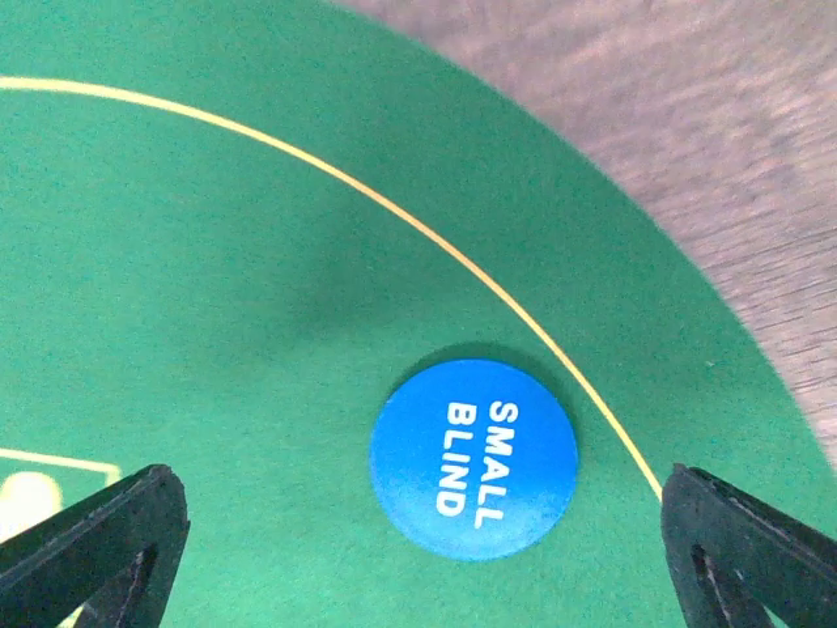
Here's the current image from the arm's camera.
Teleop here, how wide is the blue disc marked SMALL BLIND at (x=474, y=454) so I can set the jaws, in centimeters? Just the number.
5
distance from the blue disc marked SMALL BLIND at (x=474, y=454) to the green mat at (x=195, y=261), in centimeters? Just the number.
8
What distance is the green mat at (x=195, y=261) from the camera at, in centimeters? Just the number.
13
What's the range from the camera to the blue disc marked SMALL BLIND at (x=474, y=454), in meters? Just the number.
0.12
